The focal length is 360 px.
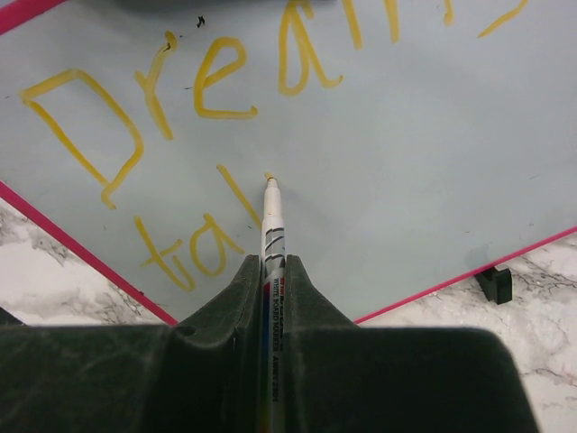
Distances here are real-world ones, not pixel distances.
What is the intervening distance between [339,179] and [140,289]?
0.131 meters

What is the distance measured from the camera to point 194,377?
0.159 ft

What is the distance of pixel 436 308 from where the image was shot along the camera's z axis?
30.7cm

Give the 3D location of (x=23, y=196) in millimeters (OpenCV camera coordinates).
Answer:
(-115, -10, 151)

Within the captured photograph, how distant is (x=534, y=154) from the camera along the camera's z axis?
8.46 inches

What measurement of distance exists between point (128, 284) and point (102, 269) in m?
0.018

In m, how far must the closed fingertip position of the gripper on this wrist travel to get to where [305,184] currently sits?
0.053

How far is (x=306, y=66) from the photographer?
144 millimetres

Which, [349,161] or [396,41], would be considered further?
[349,161]

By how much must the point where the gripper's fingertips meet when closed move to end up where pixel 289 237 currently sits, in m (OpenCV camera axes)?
(0.005, -0.008, 0.059)

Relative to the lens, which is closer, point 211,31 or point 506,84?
point 211,31

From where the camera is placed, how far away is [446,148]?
0.193 metres

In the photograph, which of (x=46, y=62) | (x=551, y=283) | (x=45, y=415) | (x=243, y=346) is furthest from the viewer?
(x=551, y=283)

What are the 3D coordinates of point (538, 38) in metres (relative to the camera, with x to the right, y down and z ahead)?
(0.116, -0.084, 0.163)

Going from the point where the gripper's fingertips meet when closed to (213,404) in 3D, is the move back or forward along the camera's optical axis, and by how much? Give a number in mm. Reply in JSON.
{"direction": "back", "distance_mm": 90}

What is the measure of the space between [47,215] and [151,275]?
6.2 cm

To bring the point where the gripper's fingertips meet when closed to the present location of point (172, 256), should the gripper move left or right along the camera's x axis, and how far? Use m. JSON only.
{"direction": "left", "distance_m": 0.059}

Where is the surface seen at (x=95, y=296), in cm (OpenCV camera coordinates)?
(-20.3, 8.1, 36.4)

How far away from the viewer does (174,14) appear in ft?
0.397

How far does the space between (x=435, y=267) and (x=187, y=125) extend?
0.696 ft

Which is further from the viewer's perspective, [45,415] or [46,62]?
[46,62]

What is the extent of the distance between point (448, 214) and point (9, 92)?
23.3 cm

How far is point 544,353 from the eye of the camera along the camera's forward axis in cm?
28.6

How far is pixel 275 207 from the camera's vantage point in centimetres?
16.2

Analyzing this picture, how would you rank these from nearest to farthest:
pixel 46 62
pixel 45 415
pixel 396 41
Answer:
pixel 45 415 < pixel 46 62 < pixel 396 41

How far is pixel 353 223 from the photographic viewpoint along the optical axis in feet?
0.700

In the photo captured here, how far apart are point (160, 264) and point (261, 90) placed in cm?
11.2
